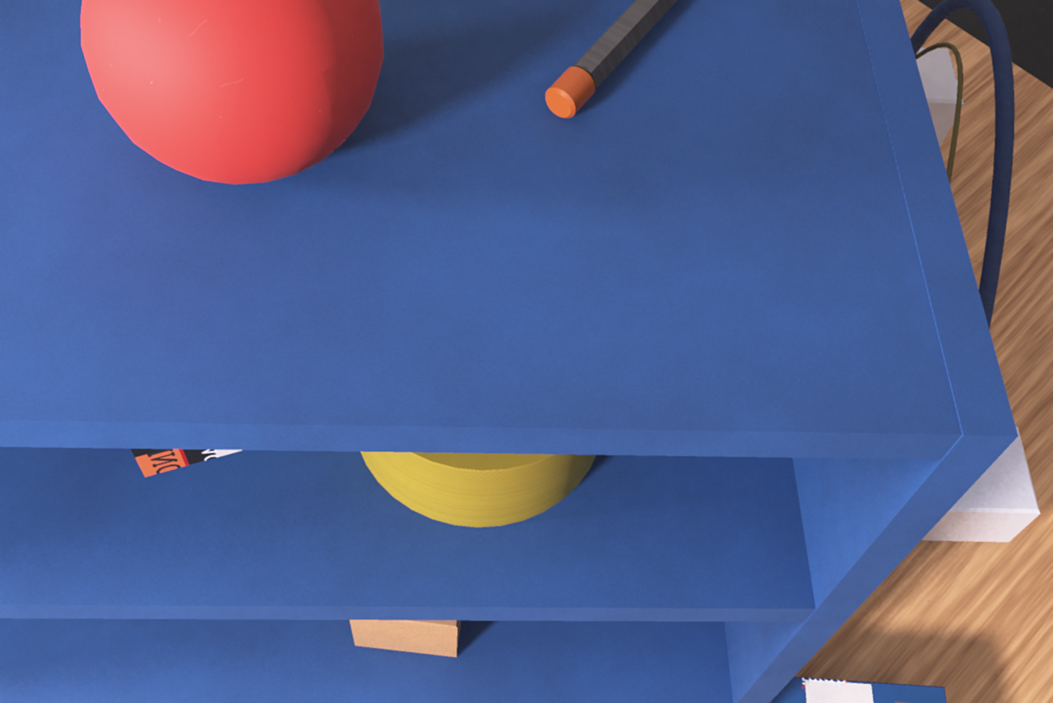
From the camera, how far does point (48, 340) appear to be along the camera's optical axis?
292mm

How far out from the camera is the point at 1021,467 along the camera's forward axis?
717 mm

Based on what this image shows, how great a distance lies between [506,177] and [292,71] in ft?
0.252

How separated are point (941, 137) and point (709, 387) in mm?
623

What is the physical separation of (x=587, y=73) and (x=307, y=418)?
13.5cm

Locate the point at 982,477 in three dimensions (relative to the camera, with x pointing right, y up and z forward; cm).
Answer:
(28.5, -7.8, 71.1)

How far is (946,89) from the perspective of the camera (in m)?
0.813

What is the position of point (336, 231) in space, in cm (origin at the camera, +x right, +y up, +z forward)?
(-5.3, 3.3, 31.6)

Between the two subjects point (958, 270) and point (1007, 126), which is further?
point (1007, 126)

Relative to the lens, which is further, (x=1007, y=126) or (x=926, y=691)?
(x=926, y=691)

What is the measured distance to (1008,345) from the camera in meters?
0.826

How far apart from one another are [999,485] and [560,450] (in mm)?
503

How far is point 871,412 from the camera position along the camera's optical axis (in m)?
0.296

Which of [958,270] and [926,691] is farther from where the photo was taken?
[926,691]

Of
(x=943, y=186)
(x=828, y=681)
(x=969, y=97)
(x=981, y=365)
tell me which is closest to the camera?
(x=981, y=365)

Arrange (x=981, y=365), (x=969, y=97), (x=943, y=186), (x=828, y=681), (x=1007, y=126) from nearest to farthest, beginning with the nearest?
(x=981, y=365) < (x=943, y=186) < (x=1007, y=126) < (x=828, y=681) < (x=969, y=97)

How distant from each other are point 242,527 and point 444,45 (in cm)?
18.6

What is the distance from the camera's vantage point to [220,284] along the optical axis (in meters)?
0.304

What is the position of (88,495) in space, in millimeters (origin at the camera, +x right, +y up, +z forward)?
(-160, -53, 415)

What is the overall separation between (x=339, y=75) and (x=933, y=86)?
2.095ft

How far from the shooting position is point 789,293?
0.315m

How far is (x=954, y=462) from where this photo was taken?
307 millimetres

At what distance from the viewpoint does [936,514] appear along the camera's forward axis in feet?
1.108
